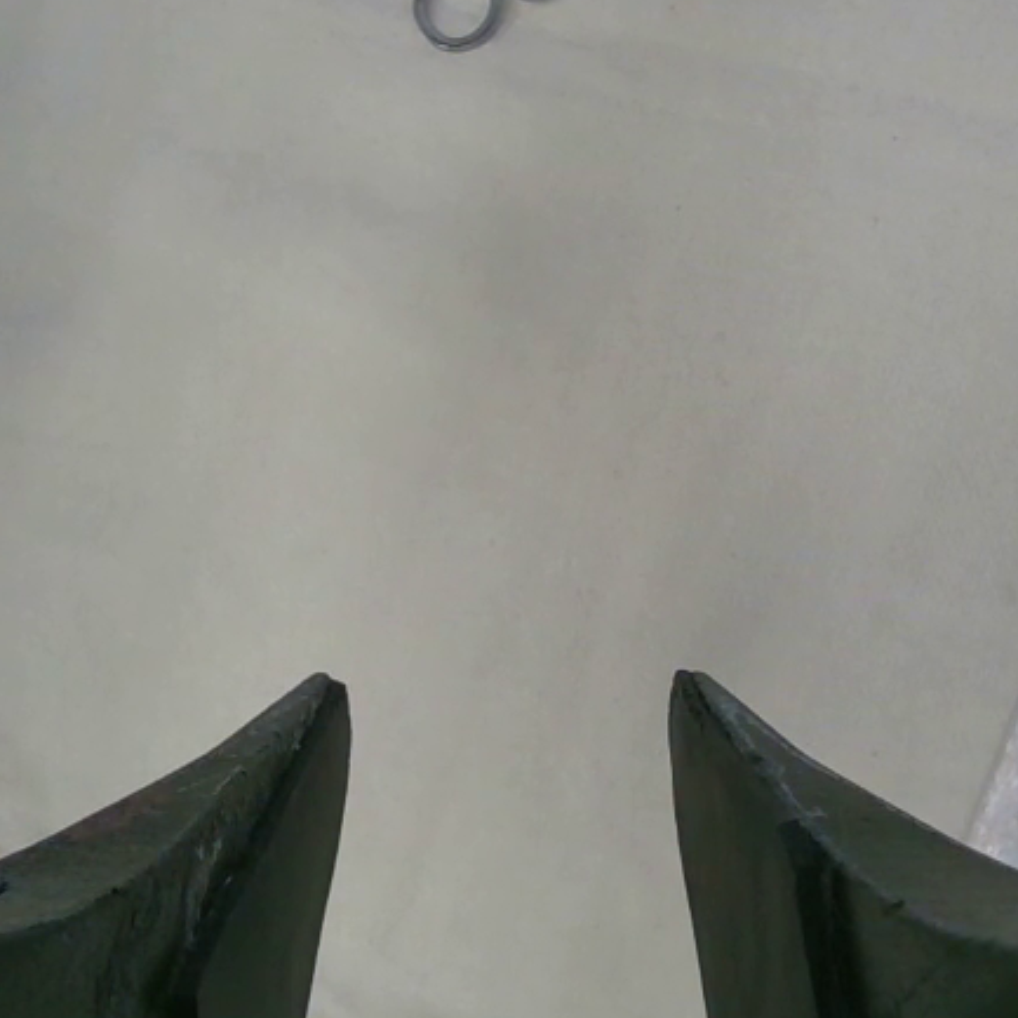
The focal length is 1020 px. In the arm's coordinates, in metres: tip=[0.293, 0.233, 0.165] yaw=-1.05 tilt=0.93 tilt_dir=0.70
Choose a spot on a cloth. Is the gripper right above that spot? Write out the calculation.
Cloth: pixel (516, 374)
Going straight down, the gripper lands at: (636, 645)
Offset right in the picture ≈ -0.034 m
Offset up in the picture ≈ 0.079 m
Picture right, in the arm's axes = (cos(yaw), sin(yaw)) = (cos(-1.05), sin(-1.05)) = (0.498, -0.867)
Picture up, in the arm's axes = (-sin(yaw), cos(yaw)) = (0.867, 0.498)
Move = offset right * picture right + offset up * picture up = -0.034 * (0.498, -0.867) + 0.079 * (0.867, 0.498) = (0.052, 0.069) m
Target = tip + move = (0.293, 0.233) + (0.052, 0.069) = (0.345, 0.302) m
Length of the move = sqrt(0.052^2 + 0.069^2) = 0.086 m
Lined up (within 0.02 m)? 0.086 >= 0.02, so no
